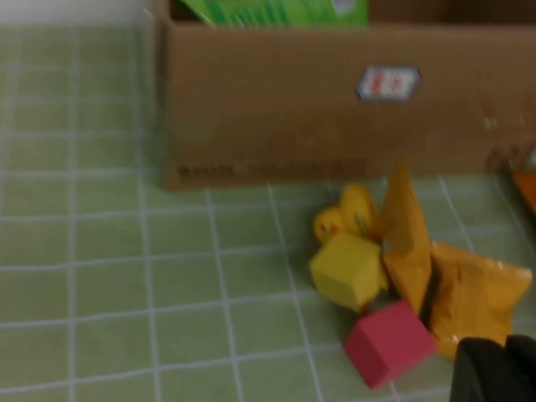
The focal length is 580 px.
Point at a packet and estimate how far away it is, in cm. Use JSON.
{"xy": [246, 10], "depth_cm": 40.4}
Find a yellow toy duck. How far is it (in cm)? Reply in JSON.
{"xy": [355, 215], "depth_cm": 41.8}
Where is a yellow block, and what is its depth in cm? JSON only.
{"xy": [347, 271], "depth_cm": 38.0}
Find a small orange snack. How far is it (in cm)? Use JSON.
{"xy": [405, 230], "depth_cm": 37.7}
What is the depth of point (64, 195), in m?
0.430
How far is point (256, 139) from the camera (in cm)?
40.7
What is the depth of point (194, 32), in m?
0.324
